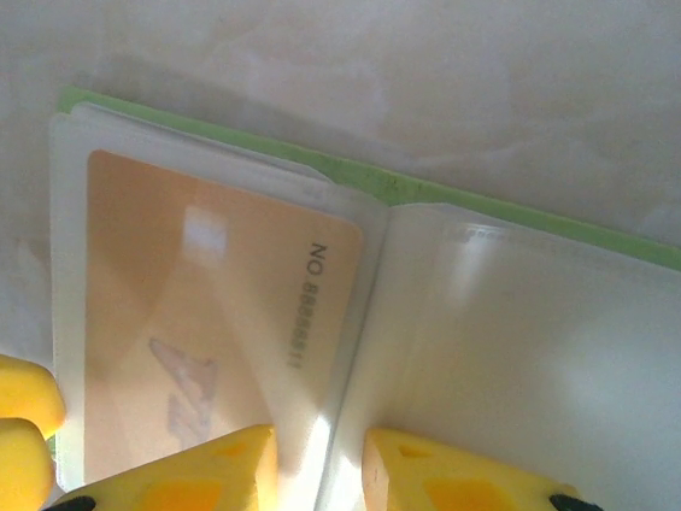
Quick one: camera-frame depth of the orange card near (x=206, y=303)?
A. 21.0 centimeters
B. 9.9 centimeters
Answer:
B.
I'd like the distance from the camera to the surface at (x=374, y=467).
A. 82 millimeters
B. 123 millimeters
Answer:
A.
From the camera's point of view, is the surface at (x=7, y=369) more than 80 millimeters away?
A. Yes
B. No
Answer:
A.
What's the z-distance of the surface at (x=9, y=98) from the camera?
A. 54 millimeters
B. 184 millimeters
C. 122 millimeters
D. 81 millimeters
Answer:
C.
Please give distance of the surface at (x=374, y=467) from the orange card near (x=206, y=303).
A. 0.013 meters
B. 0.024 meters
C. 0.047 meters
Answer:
C.
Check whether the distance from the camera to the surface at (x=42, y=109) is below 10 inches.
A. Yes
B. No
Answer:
A.
